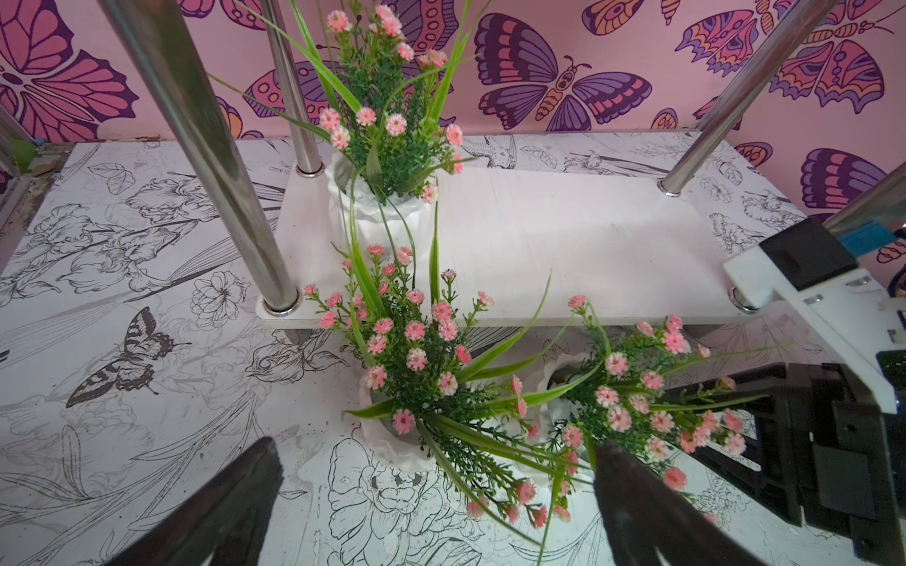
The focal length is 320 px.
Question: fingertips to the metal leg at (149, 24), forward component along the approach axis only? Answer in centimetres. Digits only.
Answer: 7.8

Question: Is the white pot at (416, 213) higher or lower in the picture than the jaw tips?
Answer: higher

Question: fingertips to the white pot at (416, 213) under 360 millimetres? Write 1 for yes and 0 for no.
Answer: 1

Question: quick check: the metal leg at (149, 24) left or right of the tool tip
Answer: left

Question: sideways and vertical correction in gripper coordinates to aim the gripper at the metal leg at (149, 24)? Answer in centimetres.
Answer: left by 10.4, then up by 11.2

